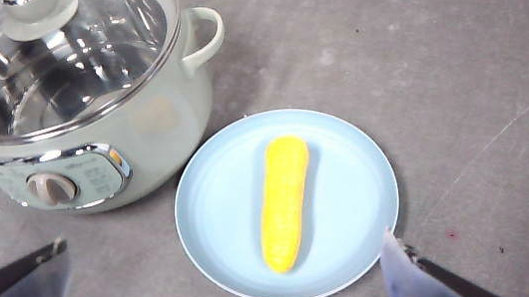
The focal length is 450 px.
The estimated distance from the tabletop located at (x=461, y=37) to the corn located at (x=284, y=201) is 29 centimetres.
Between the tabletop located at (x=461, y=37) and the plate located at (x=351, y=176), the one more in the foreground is the plate.
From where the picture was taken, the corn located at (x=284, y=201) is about 38 centimetres away.
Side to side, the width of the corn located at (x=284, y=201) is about 3 centimetres.
